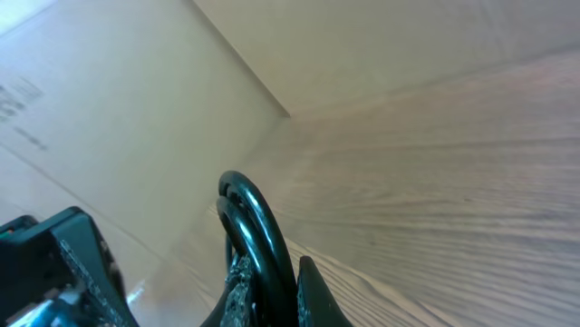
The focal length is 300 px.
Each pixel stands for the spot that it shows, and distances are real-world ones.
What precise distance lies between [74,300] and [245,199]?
0.180m

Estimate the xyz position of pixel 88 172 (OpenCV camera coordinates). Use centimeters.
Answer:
(-54.4, 2.7, 79.6)

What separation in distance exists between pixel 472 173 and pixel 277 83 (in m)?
0.681

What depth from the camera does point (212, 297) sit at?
55.2 centimetres

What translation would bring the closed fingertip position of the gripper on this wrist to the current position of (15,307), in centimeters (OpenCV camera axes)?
(-16.3, 5.2, 8.1)

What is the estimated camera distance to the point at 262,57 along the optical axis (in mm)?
868

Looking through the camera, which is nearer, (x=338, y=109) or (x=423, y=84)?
(x=423, y=84)

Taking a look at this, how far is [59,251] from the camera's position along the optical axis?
17.5cm

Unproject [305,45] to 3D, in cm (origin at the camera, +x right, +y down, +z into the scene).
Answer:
(4.3, -27.7, 70.3)

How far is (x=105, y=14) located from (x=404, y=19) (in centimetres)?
80.8

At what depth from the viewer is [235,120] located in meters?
1.009

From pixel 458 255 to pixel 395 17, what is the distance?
15.67 inches

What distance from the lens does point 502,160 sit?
12.84 inches

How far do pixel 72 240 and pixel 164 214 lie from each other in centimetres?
77.3

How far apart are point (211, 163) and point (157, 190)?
184 mm

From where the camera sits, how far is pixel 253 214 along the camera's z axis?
8.8 centimetres

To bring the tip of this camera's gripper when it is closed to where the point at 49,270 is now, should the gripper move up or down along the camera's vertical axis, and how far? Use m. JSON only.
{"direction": "down", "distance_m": 0.031}

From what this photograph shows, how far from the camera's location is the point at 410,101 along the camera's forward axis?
54.6 centimetres

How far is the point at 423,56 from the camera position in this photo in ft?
1.702

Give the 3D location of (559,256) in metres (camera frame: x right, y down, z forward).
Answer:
(0.215, 0.075, 0.231)

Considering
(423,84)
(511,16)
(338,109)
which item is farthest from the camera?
(338,109)

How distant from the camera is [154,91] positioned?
883 millimetres

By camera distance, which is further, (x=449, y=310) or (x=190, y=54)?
(x=190, y=54)

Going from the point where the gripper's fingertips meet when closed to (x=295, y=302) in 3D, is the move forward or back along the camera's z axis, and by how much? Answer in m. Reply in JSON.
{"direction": "back", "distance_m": 0.017}

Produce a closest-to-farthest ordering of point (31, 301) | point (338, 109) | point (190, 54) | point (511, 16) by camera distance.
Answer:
point (31, 301)
point (511, 16)
point (338, 109)
point (190, 54)

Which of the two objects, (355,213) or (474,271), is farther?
(355,213)

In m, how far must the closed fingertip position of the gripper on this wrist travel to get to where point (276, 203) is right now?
0.545
